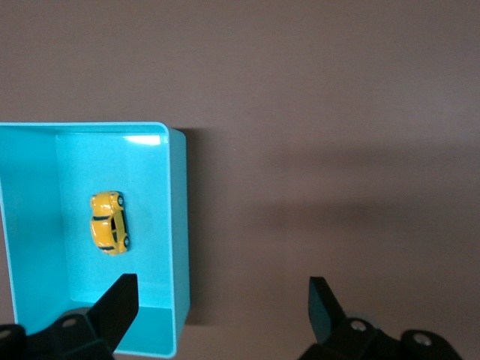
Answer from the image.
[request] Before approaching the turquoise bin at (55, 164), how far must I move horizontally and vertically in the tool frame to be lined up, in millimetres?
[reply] Left: 300 millimetres, then up: 65 millimetres
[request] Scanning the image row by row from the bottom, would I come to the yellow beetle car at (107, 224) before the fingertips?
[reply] No
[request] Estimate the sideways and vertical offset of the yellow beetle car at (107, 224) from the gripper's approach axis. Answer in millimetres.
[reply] Left: 199 millimetres, then down: 27 millimetres
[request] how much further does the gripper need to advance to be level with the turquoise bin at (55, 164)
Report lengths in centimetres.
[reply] 32.1 centimetres
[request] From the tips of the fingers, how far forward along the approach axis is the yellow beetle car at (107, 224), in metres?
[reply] 0.282 metres
